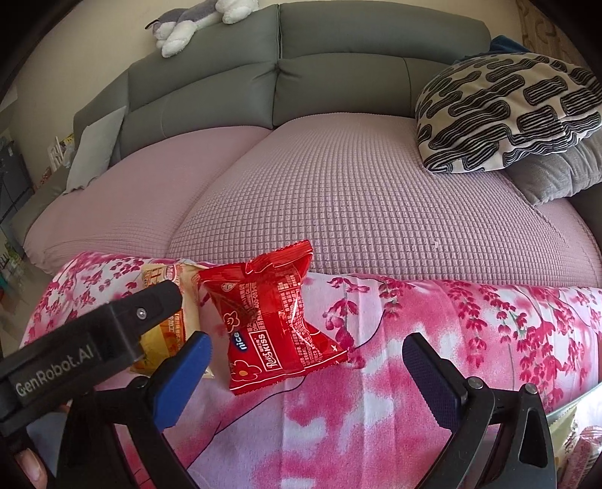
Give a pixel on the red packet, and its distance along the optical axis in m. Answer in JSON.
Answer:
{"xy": [275, 316], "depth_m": 0.106}

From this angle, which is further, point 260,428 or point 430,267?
point 430,267

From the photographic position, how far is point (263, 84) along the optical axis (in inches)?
21.91

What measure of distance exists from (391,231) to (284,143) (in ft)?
0.993

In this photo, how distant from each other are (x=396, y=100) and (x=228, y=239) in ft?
1.924

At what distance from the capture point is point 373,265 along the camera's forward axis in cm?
19.2

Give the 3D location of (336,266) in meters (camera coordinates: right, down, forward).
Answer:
(0.026, 0.001, 0.195)

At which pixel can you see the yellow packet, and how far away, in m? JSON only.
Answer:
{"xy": [161, 343], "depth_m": 0.117}

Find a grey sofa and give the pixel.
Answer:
(339, 53)

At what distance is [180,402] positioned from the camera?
70mm

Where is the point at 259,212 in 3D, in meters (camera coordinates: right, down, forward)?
(-0.050, -0.058, 0.245)

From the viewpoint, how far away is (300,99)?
1.805 ft

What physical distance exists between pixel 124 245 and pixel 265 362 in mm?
320

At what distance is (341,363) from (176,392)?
0.315 feet

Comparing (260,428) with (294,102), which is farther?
(294,102)

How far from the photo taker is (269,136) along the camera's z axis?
47.7cm

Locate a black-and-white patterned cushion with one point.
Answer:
(504, 109)

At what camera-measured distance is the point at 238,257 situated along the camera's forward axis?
22.3 cm

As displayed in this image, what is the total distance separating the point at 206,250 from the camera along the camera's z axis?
0.240 meters

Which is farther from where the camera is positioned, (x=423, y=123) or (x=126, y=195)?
(x=126, y=195)

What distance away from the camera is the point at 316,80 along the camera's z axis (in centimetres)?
50.6
